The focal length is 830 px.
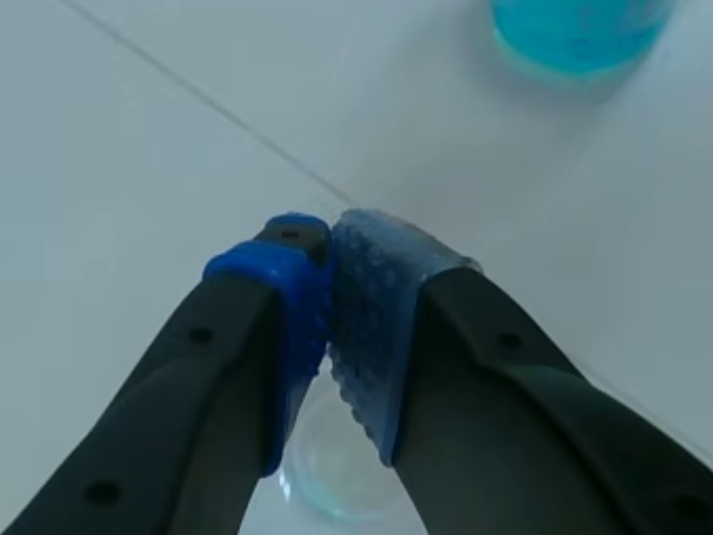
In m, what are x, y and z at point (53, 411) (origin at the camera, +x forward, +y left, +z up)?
(0.326, 0.123, -0.059)

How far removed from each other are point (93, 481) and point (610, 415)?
4.8 centimetres

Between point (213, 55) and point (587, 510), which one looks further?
point (213, 55)

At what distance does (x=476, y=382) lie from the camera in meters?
0.093

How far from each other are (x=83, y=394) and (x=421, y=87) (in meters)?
0.196

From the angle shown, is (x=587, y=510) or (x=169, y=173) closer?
(x=587, y=510)

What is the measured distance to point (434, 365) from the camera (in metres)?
0.105

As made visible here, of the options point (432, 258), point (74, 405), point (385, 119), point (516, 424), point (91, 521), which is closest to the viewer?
point (91, 521)

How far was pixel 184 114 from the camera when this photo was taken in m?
0.377

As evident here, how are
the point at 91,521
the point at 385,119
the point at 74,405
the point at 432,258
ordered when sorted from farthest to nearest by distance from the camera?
the point at 385,119 → the point at 74,405 → the point at 432,258 → the point at 91,521

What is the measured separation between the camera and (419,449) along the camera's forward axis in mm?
110

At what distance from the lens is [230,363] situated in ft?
0.293

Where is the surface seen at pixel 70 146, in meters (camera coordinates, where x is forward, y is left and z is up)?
(0.377, 0.135, 0.057)

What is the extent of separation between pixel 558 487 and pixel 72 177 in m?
0.333

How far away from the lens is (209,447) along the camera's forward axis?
8.1cm

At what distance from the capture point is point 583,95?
0.358m

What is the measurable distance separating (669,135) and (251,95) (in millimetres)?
178

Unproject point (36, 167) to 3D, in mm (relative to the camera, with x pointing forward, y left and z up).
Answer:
(375, 151, 47)

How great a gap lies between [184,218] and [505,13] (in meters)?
0.164

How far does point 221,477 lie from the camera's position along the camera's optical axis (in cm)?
8.8

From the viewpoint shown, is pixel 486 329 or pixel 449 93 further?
pixel 449 93

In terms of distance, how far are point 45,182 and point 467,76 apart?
199 mm

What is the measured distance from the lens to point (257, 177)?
35.9cm
